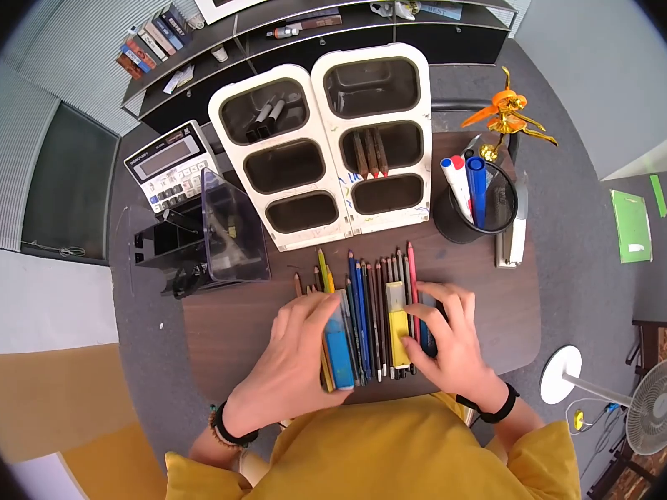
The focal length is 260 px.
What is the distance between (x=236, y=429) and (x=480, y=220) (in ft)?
1.352

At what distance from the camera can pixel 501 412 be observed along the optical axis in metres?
0.257

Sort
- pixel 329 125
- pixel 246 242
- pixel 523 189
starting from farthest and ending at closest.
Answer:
pixel 246 242
pixel 523 189
pixel 329 125

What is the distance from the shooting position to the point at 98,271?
138.1 centimetres

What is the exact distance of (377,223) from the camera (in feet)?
1.085

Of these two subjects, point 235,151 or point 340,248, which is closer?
point 235,151

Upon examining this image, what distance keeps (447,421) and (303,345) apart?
24.3 cm

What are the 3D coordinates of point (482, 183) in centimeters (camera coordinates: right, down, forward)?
(16.2, -7.3, 24.1)

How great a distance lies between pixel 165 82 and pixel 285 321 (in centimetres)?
154.8

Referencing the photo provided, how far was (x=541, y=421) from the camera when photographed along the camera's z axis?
0.814 ft

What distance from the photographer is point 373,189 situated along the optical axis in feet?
1.045

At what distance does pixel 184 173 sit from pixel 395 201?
31.2 centimetres

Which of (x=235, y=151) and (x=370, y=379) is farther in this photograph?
(x=370, y=379)

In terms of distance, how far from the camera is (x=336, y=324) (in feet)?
0.978

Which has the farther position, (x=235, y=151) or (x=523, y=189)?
(x=523, y=189)

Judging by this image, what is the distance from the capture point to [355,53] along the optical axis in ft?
0.553

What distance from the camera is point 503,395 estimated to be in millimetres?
265

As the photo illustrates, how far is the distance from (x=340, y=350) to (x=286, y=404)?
93mm

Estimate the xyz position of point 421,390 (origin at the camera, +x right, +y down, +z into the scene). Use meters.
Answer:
(0.129, 0.205, 0.320)

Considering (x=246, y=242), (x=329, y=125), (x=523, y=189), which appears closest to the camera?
(x=329, y=125)

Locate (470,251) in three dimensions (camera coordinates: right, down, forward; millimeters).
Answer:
(200, 2, 339)

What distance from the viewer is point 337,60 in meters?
0.172

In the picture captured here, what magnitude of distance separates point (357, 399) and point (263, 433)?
0.294 metres
